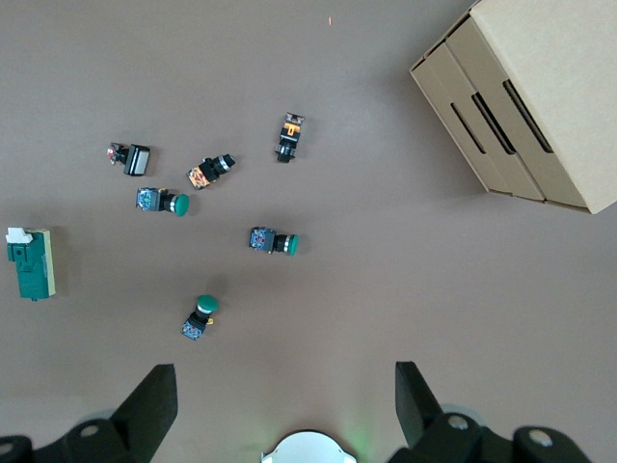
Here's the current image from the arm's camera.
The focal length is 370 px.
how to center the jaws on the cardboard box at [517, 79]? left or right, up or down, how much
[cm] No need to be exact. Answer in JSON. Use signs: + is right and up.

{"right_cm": 21, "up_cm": 18}

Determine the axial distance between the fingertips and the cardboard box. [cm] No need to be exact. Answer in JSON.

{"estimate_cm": 22}

